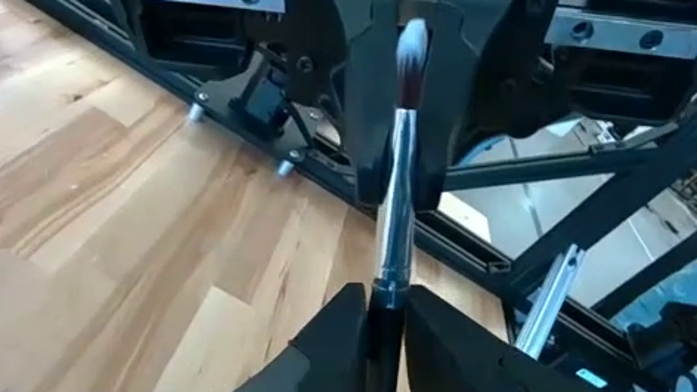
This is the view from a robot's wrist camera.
The slim brush located at x=393, y=177 or the surface at x=636, y=357, which one's closer?
That's the slim brush located at x=393, y=177.

Roughly how far is the surface at x=165, y=268 from the slim brush located at x=393, y=177 in the actual scene? No need to be exact.
Approximately 29 centimetres.

camera to the surface at x=15, y=145 distance pls
No need to be exact.
About 35 centimetres from the camera.

How far does the surface at x=474, y=15 sit from the surface at x=636, y=357? No need to be exact.
They're about 68 centimetres apart.

